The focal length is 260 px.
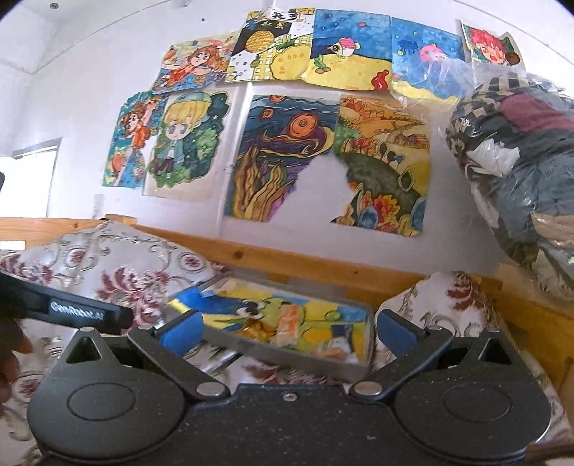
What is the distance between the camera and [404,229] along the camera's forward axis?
2.132 feet

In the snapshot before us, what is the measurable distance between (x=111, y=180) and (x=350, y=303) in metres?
0.913

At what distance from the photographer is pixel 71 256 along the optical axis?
443 millimetres

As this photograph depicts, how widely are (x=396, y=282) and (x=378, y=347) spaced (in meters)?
0.232

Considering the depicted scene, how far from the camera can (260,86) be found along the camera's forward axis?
703mm

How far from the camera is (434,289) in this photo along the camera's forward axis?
456mm

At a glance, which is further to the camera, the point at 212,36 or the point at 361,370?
the point at 212,36

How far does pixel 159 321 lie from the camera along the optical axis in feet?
1.424

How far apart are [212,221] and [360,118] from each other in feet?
1.660

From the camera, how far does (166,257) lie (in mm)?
551

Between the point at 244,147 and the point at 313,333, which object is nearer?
the point at 313,333

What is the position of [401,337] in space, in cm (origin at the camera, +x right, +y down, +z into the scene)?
(4.5, 3.6, 9.7)

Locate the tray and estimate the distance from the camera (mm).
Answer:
(287,351), 370 mm

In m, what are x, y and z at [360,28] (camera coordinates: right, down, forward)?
(0.226, -0.709, 0.632)

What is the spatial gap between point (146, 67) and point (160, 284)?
2.992 ft

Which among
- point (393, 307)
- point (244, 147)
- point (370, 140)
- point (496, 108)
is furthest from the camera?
point (244, 147)

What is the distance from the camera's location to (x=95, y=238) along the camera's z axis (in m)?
0.492

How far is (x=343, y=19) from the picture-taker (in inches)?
25.18
